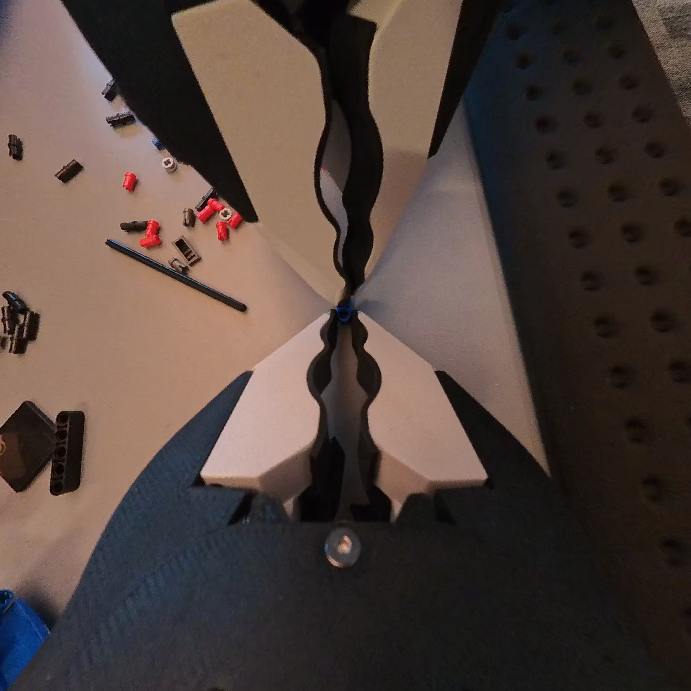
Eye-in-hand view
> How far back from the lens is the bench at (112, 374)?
15.6 cm
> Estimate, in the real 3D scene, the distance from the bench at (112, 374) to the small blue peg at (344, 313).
12.9 cm
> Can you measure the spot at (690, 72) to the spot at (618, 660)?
188.2 cm
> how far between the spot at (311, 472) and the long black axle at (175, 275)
14.2 cm
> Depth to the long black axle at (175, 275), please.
16.1 cm
